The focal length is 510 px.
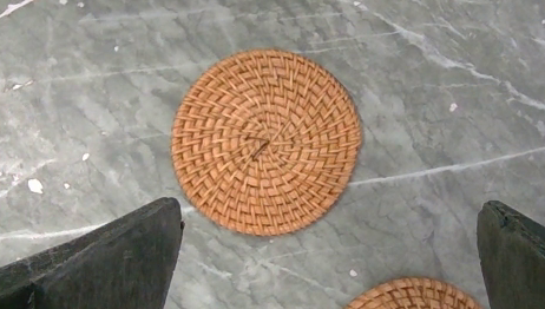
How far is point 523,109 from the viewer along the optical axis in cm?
27.7

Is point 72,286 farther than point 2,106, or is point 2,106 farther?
point 2,106

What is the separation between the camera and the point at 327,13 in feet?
0.917

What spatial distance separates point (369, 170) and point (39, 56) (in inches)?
7.19

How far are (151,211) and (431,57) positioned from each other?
0.197m

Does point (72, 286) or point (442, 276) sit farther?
point (442, 276)

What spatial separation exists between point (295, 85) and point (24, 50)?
0.460ft

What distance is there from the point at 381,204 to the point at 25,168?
0.613 ft

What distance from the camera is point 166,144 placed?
0.921ft

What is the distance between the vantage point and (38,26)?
28.2 cm

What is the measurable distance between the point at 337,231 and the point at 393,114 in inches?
2.81

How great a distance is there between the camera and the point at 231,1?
28.0cm

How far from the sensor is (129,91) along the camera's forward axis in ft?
0.923

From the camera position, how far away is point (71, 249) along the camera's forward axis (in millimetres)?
110

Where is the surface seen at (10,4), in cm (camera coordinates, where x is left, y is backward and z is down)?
(13.3, -28.3, -7.7)

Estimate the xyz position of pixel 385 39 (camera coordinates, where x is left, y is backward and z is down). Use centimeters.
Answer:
(-6.3, -27.9, -6.4)

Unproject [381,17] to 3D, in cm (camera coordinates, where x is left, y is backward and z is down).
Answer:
(-6.1, -27.9, -7.7)

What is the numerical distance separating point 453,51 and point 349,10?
0.063 metres

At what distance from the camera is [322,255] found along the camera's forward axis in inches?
10.99

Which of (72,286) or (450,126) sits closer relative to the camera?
(72,286)

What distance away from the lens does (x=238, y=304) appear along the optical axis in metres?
0.280
